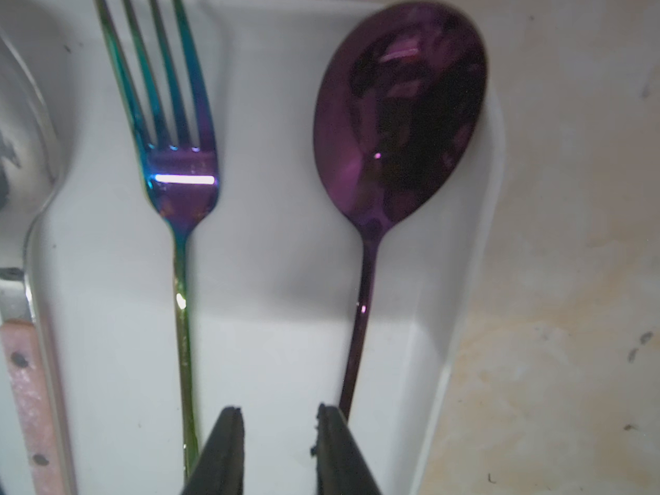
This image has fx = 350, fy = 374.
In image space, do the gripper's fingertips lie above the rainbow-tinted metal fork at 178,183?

no

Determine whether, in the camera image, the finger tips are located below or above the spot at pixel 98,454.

above

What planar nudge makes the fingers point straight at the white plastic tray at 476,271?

5.3 cm right and 2.1 cm up

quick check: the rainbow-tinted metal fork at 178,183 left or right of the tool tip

left

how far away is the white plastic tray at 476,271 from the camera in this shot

10.9 cm

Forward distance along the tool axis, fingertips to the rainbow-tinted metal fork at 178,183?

2.9 cm

